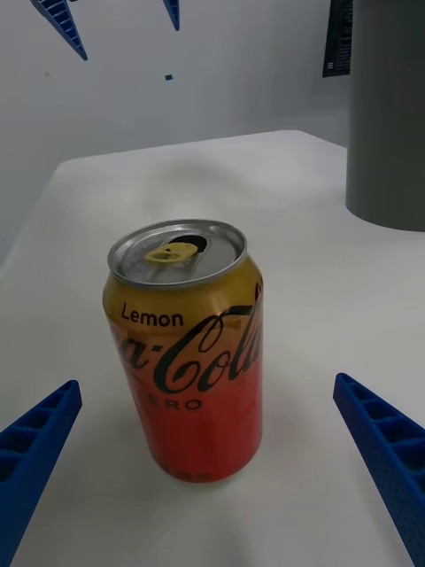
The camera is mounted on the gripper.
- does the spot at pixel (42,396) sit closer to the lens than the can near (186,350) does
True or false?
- false
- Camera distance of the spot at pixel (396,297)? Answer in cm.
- 29.8 cm
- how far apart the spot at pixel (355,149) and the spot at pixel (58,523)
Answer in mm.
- 441 mm
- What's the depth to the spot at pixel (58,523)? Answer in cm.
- 16.3 cm
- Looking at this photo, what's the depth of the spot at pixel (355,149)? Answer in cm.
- 40.7 cm
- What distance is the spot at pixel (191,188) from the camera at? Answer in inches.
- 23.0 in
